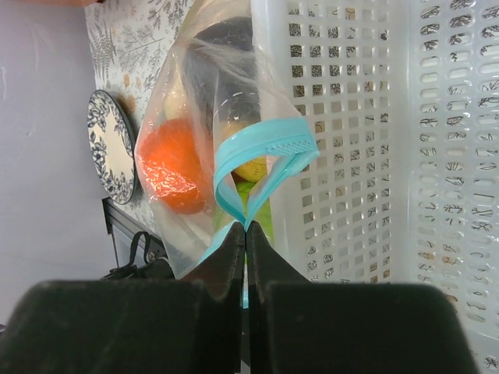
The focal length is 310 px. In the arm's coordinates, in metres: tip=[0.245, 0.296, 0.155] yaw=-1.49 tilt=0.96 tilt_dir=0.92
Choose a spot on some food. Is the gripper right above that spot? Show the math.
Food: at (175, 167)
Going straight down, the gripper lands at: (305, 207)
Error right in the picture: about -0.082 m
Error up in the picture: about 0.016 m
Picture right, in the arm's axes = (cos(yaw), sin(yaw)) = (cos(-1.49), sin(-1.49)) = (0.081, -0.997)
Picture up, in the arm's axes = (-sin(yaw), cos(yaw)) = (0.997, 0.081)
Move = error right * picture right + error up * picture up = -0.082 * (0.081, -0.997) + 0.016 * (0.997, 0.081) = (0.009, 0.083) m
Target = tip + move = (0.245, 0.296) + (0.009, 0.083) = (0.254, 0.379) m
Distance to move = sqrt(0.009^2 + 0.083^2) = 0.083 m
Lined up (within 0.02 m)? 0.083 >= 0.02, so no
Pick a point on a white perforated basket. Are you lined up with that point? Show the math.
White perforated basket: at (392, 79)
Going straight down, the gripper lands at: (305, 207)
Error right in the picture: about 0.009 m
Error up in the picture: about 0.073 m
Picture right, in the arm's axes = (cos(yaw), sin(yaw)) = (cos(-1.49), sin(-1.49)) = (0.081, -0.997)
Picture up, in the arm's axes = (-sin(yaw), cos(yaw)) = (0.997, 0.081)
Move = error right * picture right + error up * picture up = 0.009 * (0.081, -0.997) + 0.073 * (0.997, 0.081) = (0.074, -0.003) m
Target = tip + move = (0.245, 0.296) + (0.074, -0.003) = (0.319, 0.293) m
Distance to move = sqrt(0.074^2 + (-0.003)^2) = 0.074 m
Lined up (within 0.02 m)? 0.074 >= 0.02, so no
